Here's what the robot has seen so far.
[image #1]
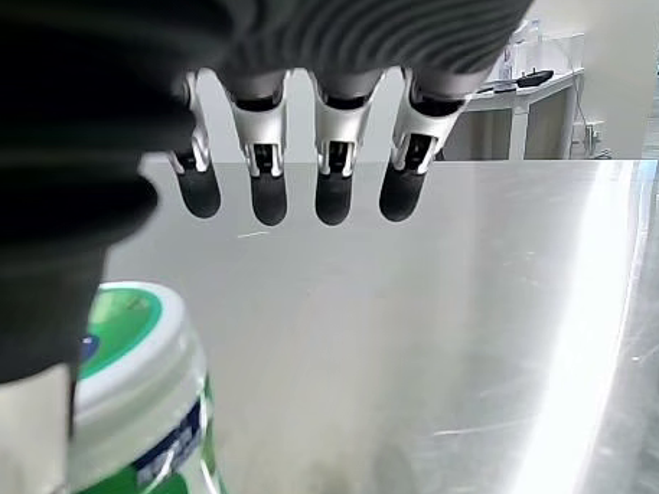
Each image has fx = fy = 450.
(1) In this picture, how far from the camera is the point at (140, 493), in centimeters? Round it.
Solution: Approximately 9 centimetres.
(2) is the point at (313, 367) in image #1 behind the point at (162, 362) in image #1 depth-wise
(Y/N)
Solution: Y
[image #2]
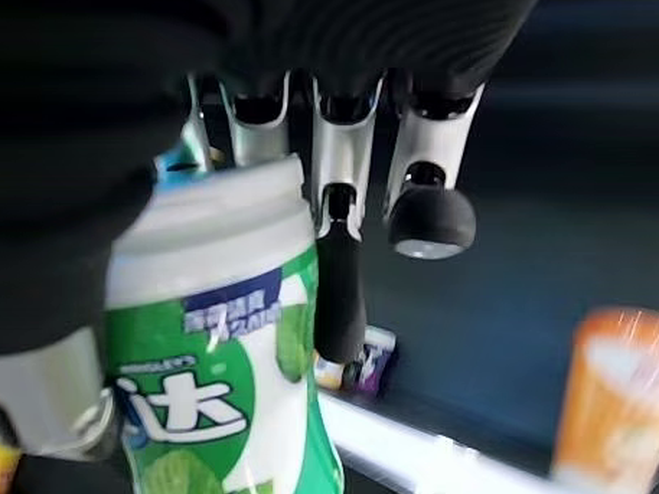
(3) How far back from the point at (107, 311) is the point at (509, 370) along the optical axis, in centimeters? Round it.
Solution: Just about 45 centimetres.
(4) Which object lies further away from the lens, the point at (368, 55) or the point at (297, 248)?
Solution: It's the point at (297, 248).
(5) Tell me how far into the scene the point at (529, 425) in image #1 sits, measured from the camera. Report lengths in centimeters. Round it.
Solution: Close to 19 centimetres.
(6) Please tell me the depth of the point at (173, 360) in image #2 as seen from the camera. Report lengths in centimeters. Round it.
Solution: 8 centimetres or so.
